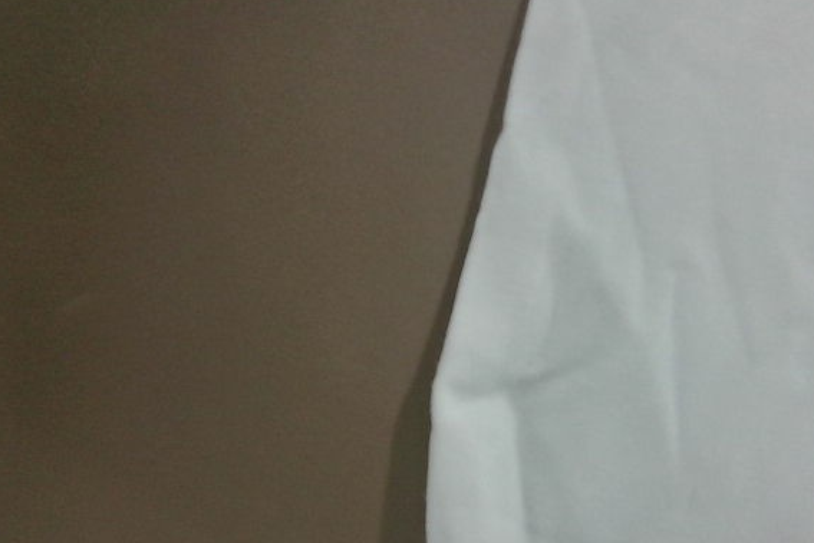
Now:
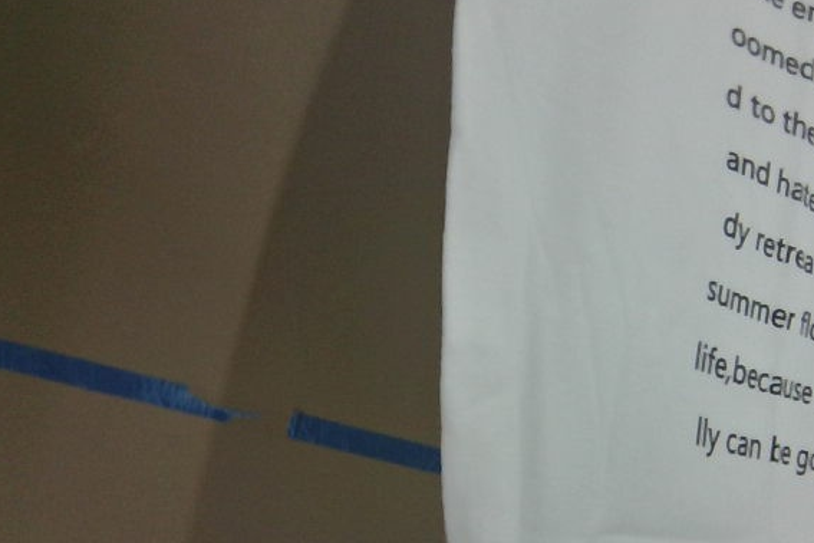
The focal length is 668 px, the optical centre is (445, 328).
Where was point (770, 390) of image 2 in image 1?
out of view
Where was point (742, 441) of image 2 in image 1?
out of view
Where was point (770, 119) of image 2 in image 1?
out of view
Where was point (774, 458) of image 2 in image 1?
out of view
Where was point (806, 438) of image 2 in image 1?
out of view
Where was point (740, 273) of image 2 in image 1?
out of view
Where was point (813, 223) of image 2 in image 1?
out of view
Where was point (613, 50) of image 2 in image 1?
out of view
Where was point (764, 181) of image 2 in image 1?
out of view
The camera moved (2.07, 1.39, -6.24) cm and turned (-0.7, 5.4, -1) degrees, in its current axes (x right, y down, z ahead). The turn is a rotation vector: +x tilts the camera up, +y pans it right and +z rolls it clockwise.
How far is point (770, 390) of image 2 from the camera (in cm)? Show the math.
In image 1: out of view, so can't triangulate
Depth by eye ≈ 22.0 cm
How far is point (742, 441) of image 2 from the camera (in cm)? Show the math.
In image 1: out of view, so can't triangulate
Depth by eye ≈ 21.7 cm
